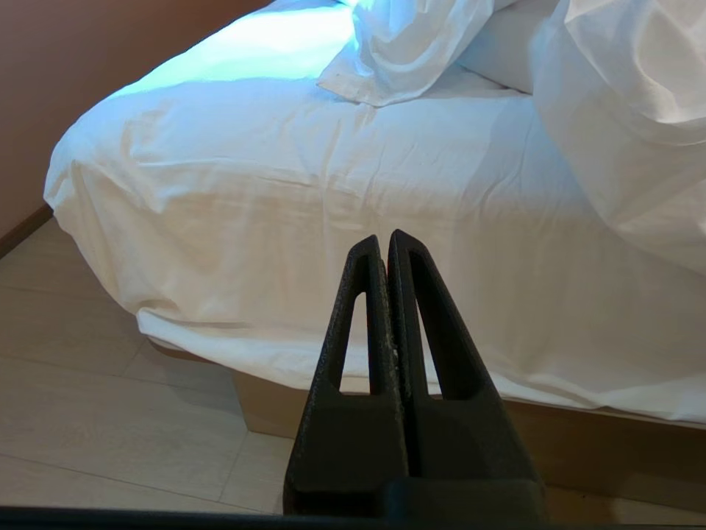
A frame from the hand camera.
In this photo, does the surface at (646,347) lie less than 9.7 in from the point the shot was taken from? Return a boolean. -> False
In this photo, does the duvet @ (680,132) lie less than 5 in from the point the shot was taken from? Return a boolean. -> False
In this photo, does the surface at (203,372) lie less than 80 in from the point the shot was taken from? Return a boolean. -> True
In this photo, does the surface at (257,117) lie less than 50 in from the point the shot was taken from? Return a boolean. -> True
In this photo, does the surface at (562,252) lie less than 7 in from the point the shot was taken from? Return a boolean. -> False
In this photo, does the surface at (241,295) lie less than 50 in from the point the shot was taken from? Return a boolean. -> True
